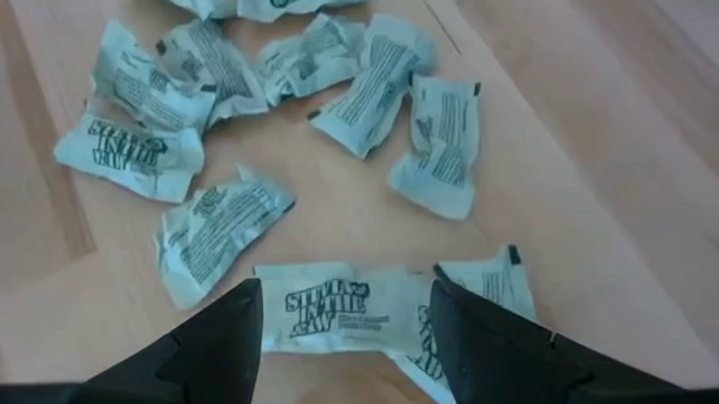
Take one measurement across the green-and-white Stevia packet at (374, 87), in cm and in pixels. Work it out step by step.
True size: about 5.6 cm
Edge pixels: (339, 142), (414, 26)
Size in pixels = sqrt((414 - 339)^2 + (142 - 26)^2) = 138 px
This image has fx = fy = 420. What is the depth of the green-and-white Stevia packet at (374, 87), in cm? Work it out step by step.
Depth = focal length * true size / size in pixels = 420 * 5.6 / 138 = 17.0 cm
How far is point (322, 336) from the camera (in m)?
0.133
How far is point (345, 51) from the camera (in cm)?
16.9
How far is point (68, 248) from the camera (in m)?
0.157
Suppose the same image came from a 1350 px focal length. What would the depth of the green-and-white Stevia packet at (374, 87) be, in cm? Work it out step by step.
Depth = focal length * true size / size in pixels = 1350 * 5.6 / 138 = 54.8 cm
